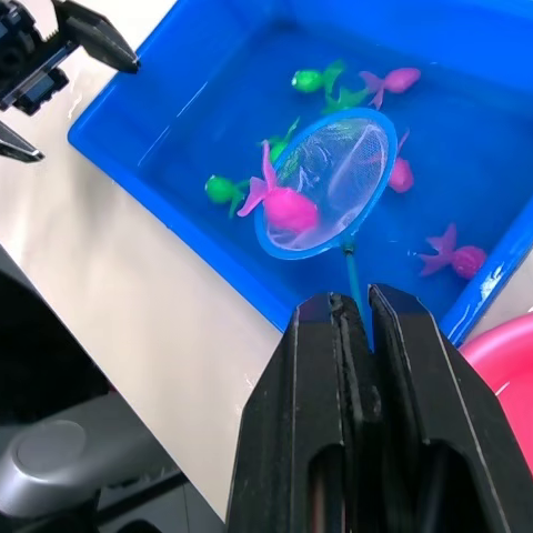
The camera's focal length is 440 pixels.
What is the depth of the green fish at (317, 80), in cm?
30.6
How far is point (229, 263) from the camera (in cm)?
21.3
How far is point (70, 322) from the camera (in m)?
0.359
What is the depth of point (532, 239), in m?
0.171
